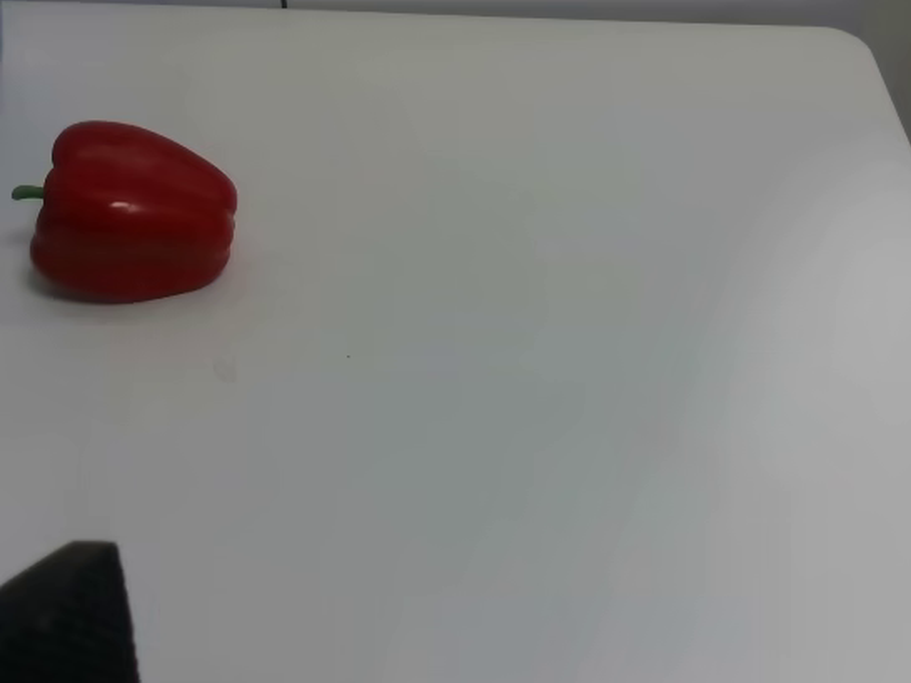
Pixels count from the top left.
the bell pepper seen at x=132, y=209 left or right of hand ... left
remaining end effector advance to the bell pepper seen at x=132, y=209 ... 13.7 in
